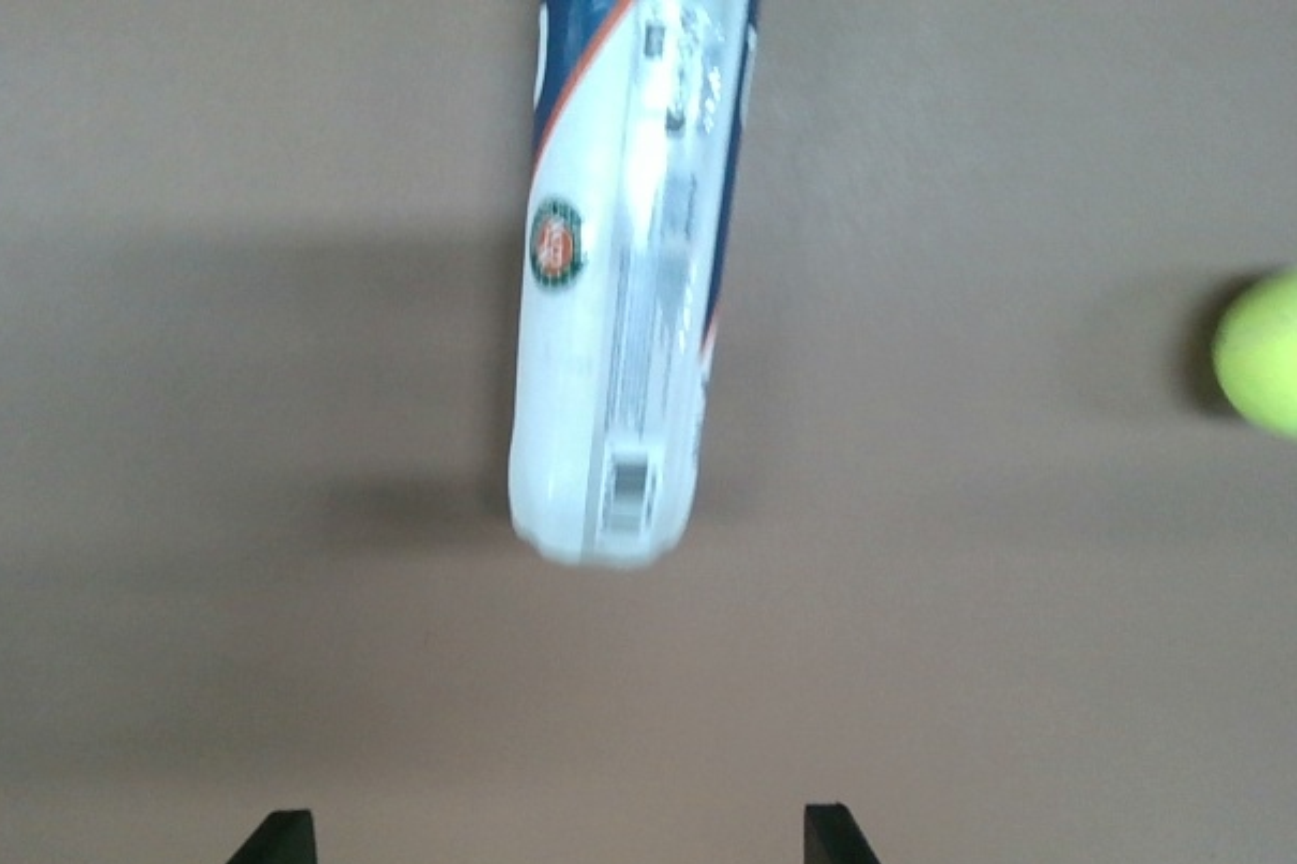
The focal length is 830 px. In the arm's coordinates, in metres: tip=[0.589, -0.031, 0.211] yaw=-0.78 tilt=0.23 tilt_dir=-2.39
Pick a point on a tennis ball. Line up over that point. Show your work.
Tennis ball: at (1257, 337)
Spot straight below the gripper: (585, 540)
Gap right in the image ≈ 0.261 m
Gap up in the image ≈ 0.066 m
Image right, in the arm's axes = (cos(yaw), sin(yaw)) = (cos(-0.78), sin(-0.78)) = (0.711, -0.703)
Image up, in the arm's axes = (-sin(yaw), cos(yaw)) = (0.703, 0.711)
Move = gap right * image right + gap up * image up = 0.261 * (0.711, -0.703) + 0.066 * (0.703, 0.711) = (0.232, -0.137) m
Goal = tip + move = (0.589, -0.031) + (0.232, -0.137) = (0.821, -0.168) m
Distance to move = sqrt(0.232^2 + (-0.137)^2) = 0.269 m
Already lined up (within 0.02 m)? 0.269 >= 0.02, so no
